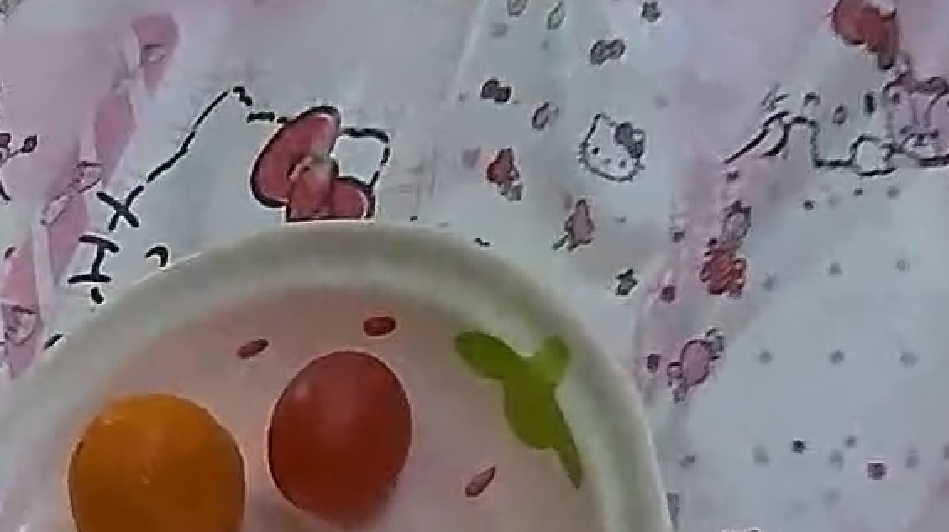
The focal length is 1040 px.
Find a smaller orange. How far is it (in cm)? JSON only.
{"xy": [153, 475], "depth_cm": 23.1}
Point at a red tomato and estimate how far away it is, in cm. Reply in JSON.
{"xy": [341, 423], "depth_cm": 22.9}
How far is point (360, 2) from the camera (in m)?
0.327
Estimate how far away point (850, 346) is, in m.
0.204
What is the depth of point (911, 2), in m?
0.231
